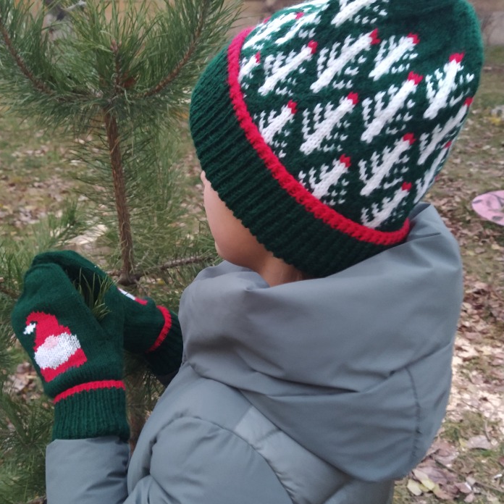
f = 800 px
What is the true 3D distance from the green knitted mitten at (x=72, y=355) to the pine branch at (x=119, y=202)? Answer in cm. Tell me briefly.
It's about 24.7 centimetres.
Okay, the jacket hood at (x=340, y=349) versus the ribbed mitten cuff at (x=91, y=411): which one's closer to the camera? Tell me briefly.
The nearer one is the jacket hood.
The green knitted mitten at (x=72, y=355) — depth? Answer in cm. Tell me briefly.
It's roughly 90.2 centimetres from the lens.
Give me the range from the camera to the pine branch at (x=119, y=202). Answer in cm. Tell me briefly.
Around 105.8 centimetres.
